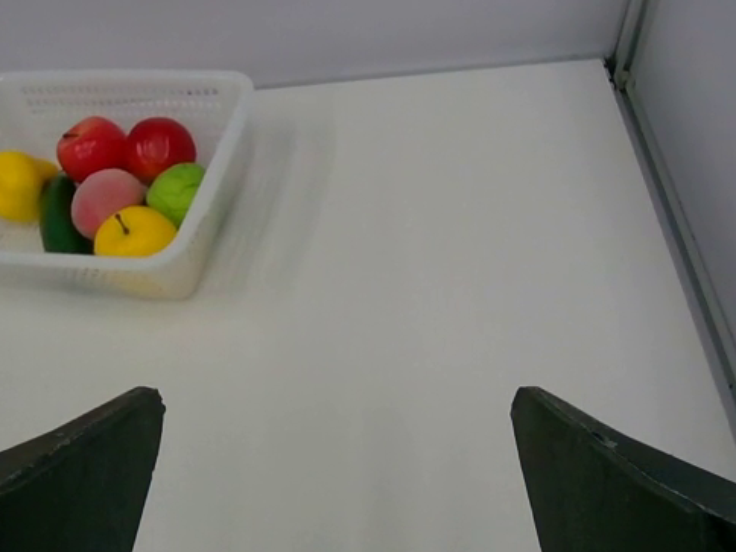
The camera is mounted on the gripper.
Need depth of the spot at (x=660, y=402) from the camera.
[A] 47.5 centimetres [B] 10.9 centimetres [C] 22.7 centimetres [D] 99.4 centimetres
A
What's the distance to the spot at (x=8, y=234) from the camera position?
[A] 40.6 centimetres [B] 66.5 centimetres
B
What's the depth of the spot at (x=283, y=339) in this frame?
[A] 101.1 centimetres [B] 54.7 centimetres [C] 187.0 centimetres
B
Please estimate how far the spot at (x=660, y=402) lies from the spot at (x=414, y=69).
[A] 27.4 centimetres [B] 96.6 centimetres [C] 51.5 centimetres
C
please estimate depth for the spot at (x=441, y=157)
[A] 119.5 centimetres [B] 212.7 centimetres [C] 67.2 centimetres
C
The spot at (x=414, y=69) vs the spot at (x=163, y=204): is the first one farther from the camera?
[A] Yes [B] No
A
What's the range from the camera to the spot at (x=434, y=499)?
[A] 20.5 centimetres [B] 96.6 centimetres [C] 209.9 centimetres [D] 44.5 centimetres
D
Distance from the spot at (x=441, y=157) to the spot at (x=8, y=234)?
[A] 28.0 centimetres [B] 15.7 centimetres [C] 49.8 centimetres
C
